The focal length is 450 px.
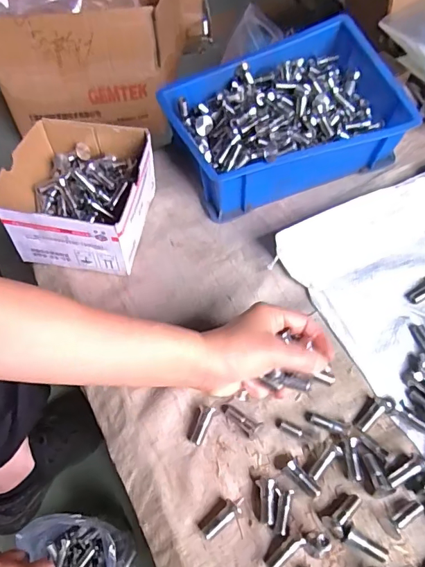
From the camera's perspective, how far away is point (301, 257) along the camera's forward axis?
1.647 ft

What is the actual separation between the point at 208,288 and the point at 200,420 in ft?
0.506

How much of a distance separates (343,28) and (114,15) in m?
0.558

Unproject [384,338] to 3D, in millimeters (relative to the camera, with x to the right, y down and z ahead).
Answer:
(173, 58, 459)

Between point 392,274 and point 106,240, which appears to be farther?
point 392,274

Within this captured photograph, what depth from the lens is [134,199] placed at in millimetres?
484

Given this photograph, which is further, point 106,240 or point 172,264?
point 172,264

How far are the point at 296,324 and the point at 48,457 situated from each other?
1.362ft

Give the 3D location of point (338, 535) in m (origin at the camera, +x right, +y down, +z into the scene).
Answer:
(0.102, 0.204, 0.348)

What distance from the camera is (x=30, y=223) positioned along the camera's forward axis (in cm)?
45.8

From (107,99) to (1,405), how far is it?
79.1 centimetres

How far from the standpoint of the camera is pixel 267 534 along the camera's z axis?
35.1 centimetres

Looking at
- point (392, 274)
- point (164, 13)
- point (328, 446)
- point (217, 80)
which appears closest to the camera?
point (328, 446)

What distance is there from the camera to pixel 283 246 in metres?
0.494

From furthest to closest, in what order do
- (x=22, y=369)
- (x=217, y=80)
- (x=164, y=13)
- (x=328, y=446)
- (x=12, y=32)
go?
(x=164, y=13)
(x=12, y=32)
(x=217, y=80)
(x=328, y=446)
(x=22, y=369)

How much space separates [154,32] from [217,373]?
87.8 cm

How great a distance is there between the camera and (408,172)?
59.1 cm

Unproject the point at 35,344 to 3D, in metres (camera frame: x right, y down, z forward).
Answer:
(-0.126, 0.044, 0.316)

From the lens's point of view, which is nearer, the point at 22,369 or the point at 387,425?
the point at 22,369

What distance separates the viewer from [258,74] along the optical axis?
59.5 centimetres

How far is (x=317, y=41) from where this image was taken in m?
0.598

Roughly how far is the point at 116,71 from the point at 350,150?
0.672m

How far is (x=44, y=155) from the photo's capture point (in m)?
0.549
